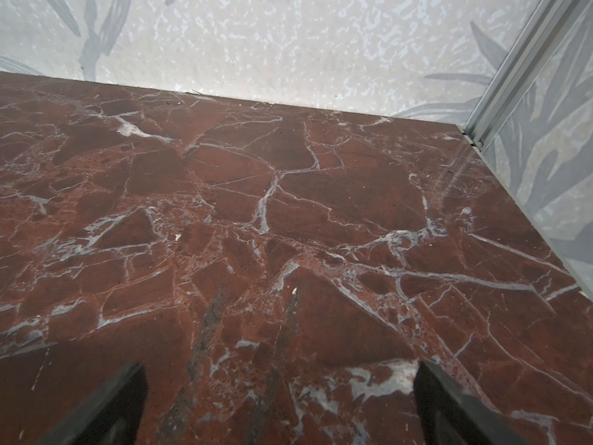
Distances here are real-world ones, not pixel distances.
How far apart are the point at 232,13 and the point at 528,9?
37.8 centimetres

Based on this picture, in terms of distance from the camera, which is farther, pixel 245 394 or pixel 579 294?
pixel 579 294

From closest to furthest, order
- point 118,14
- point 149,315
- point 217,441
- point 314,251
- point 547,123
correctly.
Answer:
point 217,441, point 149,315, point 314,251, point 118,14, point 547,123

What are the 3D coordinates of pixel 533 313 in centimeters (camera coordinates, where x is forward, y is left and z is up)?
(22.7, -18.2, -6.5)

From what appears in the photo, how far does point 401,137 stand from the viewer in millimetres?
374

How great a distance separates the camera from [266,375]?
16.3cm

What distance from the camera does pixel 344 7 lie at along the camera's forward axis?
0.35 m

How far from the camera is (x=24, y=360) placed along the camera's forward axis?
0.14 m

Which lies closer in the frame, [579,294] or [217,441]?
[217,441]

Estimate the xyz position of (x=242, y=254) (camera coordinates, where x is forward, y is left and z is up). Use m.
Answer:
(0.216, 0.044, -0.024)

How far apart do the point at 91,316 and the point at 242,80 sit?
35.4cm

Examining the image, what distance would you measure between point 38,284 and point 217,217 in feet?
0.43

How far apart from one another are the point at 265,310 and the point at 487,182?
30.1 cm

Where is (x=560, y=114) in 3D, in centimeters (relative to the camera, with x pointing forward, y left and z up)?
(35.7, -32.0, 12.4)

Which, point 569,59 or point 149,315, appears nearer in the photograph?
point 149,315

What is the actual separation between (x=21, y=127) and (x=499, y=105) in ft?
2.02

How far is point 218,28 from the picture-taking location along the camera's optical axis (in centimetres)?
35.9

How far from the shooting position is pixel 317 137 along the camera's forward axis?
1.131 ft

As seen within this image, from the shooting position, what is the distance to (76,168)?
0.25 metres

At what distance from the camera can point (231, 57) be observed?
0.38 metres

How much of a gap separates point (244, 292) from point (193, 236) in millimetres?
64

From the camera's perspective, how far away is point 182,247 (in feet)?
0.69

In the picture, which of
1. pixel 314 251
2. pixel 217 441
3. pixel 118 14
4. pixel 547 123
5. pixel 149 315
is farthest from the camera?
pixel 547 123
